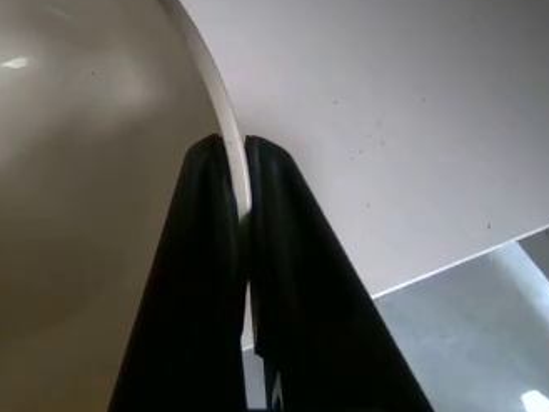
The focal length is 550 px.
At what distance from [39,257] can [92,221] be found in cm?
2.3

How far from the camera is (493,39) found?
176mm

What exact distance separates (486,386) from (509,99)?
45.3 cm

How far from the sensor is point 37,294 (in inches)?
6.89

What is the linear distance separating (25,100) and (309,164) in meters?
0.097

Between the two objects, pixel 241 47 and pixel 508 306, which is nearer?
pixel 241 47

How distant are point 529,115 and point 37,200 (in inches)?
6.21

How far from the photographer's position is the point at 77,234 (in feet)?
0.574

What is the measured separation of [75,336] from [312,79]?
11.3cm

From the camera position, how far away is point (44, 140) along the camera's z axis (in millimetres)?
175

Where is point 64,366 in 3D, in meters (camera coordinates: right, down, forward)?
(-0.065, 0.049, 0.164)

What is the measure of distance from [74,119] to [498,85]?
133mm

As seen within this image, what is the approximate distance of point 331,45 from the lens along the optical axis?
0.183 meters

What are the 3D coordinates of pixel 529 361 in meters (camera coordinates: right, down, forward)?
(0.233, 0.143, 0.557)

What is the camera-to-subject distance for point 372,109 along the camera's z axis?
0.589 ft

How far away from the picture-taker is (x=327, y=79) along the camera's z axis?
0.182 m

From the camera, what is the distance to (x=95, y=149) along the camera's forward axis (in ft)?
0.562

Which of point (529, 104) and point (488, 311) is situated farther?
point (488, 311)

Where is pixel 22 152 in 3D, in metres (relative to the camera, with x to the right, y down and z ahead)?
(-0.086, -0.018, 0.175)

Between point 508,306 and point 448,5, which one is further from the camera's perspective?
point 508,306

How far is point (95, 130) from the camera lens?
170 mm
